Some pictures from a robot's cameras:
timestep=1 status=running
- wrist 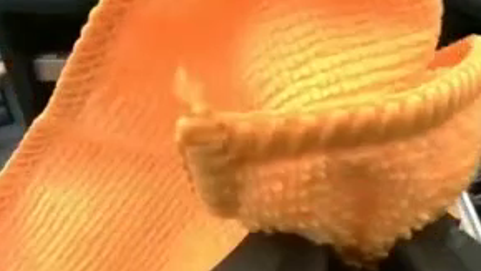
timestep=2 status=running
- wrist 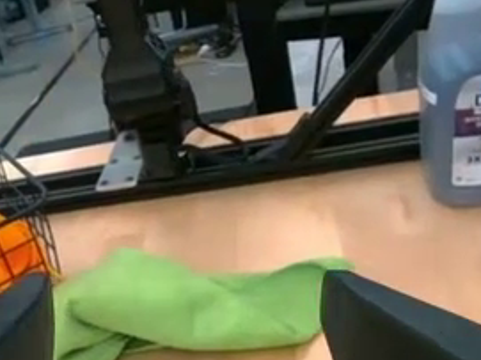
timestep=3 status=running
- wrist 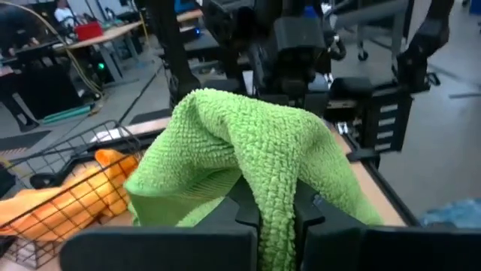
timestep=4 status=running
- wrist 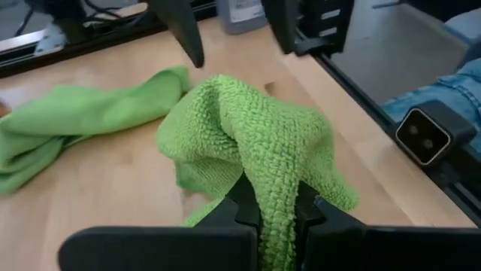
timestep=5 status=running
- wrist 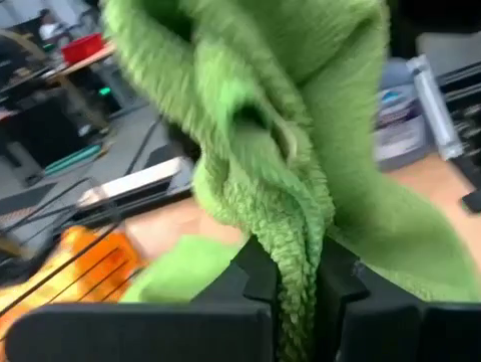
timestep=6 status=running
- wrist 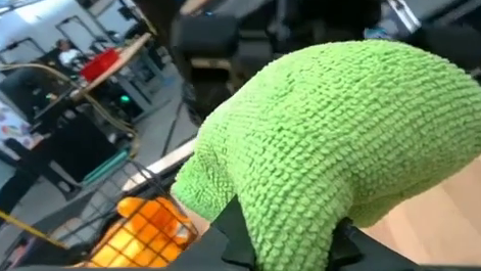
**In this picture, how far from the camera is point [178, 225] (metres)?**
about 0.532 m

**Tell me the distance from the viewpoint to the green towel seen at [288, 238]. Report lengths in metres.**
about 0.068 m

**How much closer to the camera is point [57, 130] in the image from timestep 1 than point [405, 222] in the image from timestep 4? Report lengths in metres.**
0.089 m

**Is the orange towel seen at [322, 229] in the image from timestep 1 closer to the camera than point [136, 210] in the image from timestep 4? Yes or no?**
yes

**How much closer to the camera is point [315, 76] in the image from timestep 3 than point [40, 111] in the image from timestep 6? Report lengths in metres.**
3.858 m

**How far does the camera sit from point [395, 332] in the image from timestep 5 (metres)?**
about 0.040 m

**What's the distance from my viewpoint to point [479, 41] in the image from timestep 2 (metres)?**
about 0.521 m

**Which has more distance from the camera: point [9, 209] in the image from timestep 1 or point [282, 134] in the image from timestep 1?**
point [9, 209] in the image from timestep 1

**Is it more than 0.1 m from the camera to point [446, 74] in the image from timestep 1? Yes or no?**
no

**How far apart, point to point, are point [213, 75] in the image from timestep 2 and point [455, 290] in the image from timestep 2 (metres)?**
about 3.067 m

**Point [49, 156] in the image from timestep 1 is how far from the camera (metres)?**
about 0.127 m

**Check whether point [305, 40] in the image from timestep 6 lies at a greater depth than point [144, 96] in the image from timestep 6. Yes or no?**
no

